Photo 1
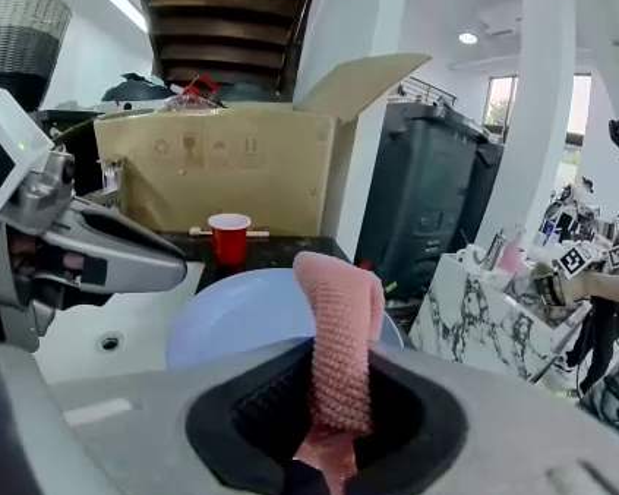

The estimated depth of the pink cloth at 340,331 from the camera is 0.084 m.
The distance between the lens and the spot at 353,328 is 0.084 m.
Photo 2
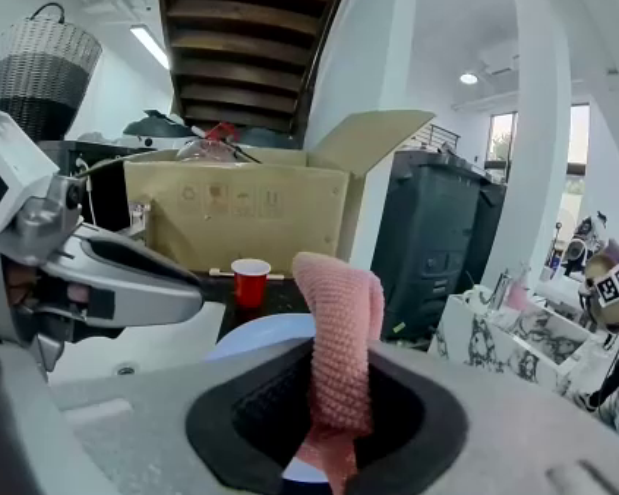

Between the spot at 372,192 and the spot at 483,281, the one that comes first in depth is the spot at 372,192.
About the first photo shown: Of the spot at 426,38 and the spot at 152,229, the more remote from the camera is the spot at 426,38.
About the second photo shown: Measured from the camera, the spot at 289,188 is 0.469 m away.
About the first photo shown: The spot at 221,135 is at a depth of 0.389 m.
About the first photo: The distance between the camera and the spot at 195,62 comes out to 1.660 m.
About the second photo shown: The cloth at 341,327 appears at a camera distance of 0.084 m.
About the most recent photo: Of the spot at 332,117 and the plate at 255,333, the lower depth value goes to the plate at 255,333.
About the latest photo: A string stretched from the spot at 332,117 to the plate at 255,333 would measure 1.337 m.
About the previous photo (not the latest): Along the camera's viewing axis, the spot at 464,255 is 0.656 m out.
